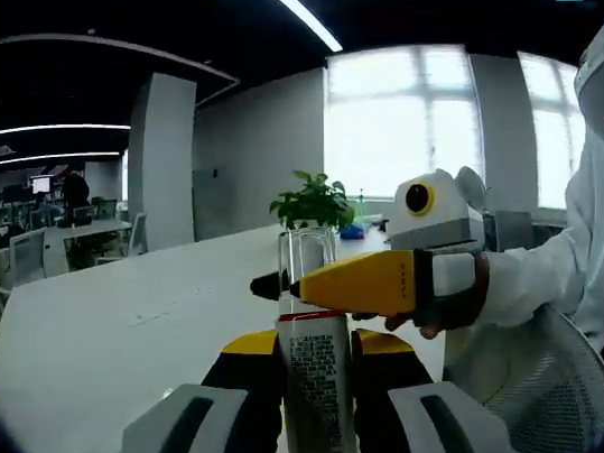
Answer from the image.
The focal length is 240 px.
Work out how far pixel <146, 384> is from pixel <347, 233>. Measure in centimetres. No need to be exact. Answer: 116 centimetres
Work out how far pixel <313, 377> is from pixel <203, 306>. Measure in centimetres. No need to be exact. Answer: 53 centimetres
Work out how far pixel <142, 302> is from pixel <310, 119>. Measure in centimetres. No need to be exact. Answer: 258 centimetres
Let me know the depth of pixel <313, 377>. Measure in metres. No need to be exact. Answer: 0.08 metres
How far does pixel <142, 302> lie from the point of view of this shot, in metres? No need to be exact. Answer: 0.51 metres
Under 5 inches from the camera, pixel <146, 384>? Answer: No
